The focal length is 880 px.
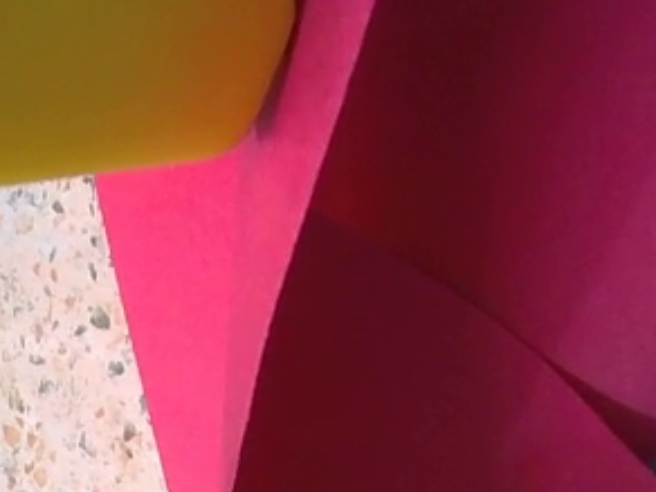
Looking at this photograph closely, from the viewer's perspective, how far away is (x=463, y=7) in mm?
92

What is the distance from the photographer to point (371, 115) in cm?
9.8

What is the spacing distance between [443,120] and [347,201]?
0.046ft

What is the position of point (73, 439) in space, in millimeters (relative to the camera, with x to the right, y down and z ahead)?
(-41, 31, 136)

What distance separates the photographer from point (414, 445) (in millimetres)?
96

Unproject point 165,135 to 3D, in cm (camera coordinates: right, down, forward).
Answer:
(-1.3, -0.9, 6.9)

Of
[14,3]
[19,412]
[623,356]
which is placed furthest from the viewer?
[19,412]

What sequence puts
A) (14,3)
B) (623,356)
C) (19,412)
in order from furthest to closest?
(19,412), (623,356), (14,3)

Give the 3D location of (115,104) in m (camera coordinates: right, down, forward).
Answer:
(-0.015, -0.010, 0.062)

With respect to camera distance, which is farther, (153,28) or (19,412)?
(19,412)

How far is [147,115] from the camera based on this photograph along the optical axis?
65 mm

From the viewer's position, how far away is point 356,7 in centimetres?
8.6

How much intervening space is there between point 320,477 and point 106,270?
1.99 inches

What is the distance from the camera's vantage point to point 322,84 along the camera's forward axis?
0.290 ft

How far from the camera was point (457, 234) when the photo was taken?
0.306 ft

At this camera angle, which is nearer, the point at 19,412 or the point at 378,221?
the point at 378,221

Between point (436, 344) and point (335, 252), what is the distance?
0.60 inches

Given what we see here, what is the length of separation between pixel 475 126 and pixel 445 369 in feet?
0.08

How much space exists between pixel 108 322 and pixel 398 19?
0.211 feet

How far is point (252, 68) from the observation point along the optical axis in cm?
7.5

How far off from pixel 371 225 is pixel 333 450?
2.6 cm

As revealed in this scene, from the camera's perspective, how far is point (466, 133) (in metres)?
0.09

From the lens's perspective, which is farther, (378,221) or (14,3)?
(378,221)
